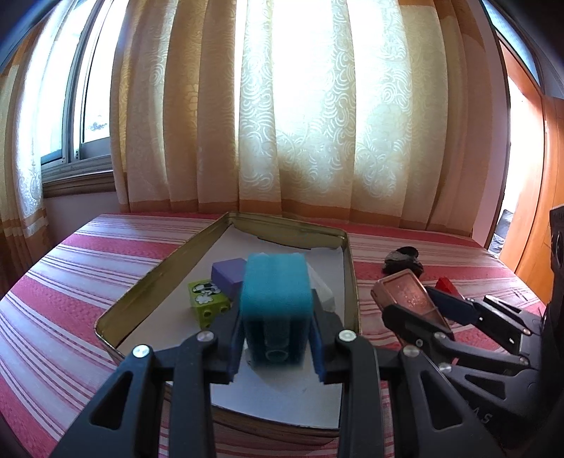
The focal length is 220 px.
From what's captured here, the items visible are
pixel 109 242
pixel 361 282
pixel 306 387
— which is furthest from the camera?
pixel 109 242

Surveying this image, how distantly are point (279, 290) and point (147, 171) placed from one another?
18.19 inches

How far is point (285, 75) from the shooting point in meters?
0.357

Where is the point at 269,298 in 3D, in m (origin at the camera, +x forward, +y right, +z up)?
(0.094, -0.003, -0.026)

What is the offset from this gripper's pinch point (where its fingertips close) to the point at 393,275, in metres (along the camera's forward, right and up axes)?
(0.016, 0.091, 0.008)

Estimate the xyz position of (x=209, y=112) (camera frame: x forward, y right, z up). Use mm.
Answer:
(350, -128, 248)

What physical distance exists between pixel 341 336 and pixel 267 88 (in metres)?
0.413

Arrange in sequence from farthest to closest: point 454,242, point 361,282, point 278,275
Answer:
point 454,242, point 361,282, point 278,275

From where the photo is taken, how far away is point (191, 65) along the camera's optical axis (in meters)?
0.300

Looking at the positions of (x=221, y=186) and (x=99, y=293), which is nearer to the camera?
(x=99, y=293)

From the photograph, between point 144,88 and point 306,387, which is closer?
point 306,387

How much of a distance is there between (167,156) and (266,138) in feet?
0.694

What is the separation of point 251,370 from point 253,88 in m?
0.426

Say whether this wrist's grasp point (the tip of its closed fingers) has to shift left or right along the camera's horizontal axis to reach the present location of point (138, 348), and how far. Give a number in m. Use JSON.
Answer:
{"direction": "left", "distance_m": 0.054}

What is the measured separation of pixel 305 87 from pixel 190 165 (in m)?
0.292

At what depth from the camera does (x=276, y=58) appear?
335 mm

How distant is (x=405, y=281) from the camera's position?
144 mm

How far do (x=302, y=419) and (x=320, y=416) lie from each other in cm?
1.3

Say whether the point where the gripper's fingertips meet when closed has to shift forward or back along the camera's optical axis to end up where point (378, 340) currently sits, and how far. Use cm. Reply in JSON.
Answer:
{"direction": "forward", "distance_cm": 6.2}

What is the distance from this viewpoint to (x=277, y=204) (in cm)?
46.7

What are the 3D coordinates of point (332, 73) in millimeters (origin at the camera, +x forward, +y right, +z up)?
(319, 112, 331)

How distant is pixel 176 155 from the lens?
392mm

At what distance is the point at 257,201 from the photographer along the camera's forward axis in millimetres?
458

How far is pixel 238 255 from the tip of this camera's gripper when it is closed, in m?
0.186

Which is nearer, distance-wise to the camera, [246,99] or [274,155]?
[246,99]

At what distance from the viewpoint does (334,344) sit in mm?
75

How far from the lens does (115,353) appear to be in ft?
0.343
